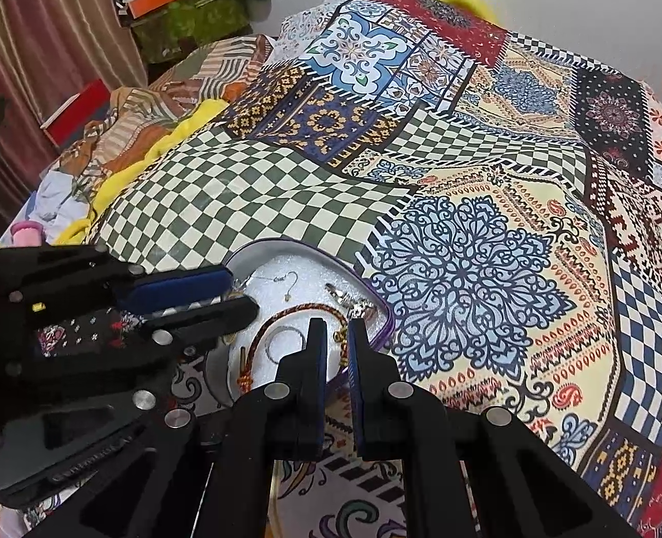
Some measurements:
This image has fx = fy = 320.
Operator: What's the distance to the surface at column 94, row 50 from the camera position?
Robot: 96.2 cm.
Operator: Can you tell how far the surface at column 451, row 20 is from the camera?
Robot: 39.6 cm.
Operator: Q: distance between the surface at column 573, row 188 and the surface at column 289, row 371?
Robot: 26.2 cm.
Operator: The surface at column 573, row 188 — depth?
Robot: 20.4 cm.
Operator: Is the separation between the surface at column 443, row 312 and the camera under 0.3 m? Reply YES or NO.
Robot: YES.
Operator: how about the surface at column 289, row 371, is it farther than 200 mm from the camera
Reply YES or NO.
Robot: NO.
